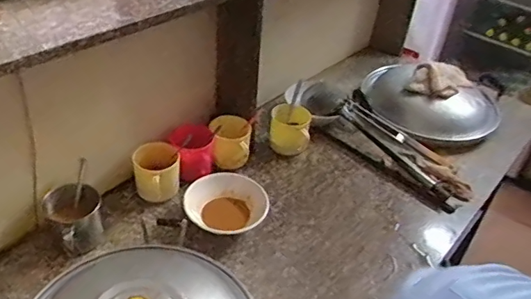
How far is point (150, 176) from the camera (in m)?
1.00
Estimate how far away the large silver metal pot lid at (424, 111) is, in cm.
139.6
